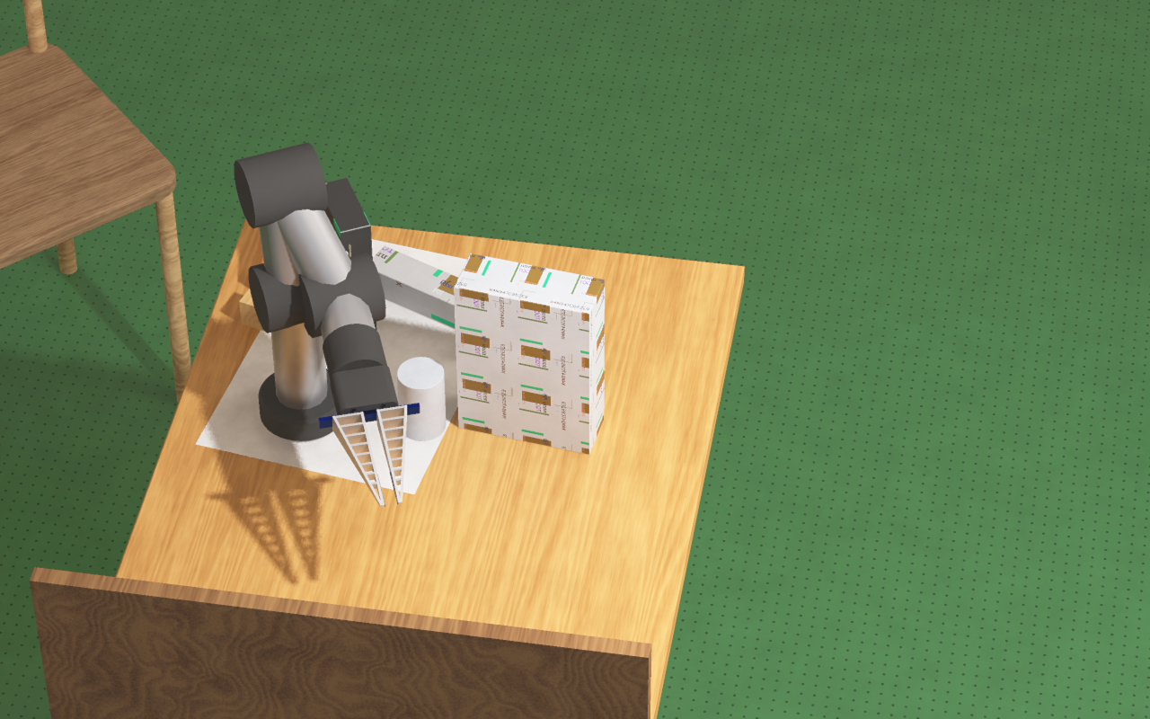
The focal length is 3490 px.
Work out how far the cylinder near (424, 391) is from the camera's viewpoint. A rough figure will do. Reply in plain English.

4.1 meters.

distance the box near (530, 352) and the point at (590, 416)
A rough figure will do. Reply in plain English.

Somewhere around 0.1 meters.

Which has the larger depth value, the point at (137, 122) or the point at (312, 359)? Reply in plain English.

The point at (137, 122) is the more distant one.

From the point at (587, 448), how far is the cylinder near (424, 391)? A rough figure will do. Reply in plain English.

Somewhere around 0.2 meters.

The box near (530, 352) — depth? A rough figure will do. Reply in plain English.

Approximately 4.1 meters.

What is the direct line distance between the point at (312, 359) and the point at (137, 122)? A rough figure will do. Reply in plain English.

That's roughly 2.0 meters.

